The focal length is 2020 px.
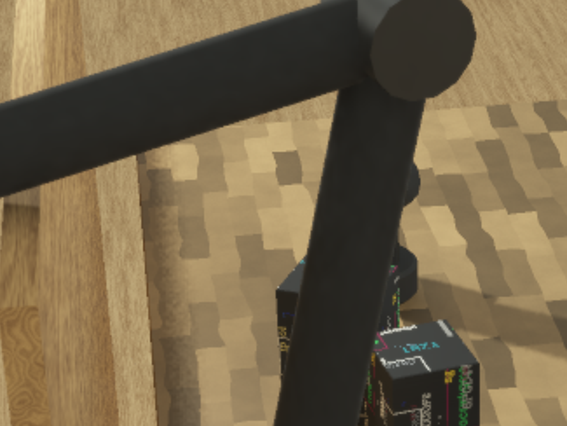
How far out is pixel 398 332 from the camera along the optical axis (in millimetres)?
1538

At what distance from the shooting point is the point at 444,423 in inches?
59.31

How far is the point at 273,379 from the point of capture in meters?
1.871

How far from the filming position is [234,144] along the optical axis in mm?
2357

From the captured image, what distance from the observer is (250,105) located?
1097 mm

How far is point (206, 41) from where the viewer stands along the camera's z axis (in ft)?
3.615

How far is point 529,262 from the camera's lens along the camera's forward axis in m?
2.056

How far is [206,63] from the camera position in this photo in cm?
108.8

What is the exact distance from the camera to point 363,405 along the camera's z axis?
63.06 inches
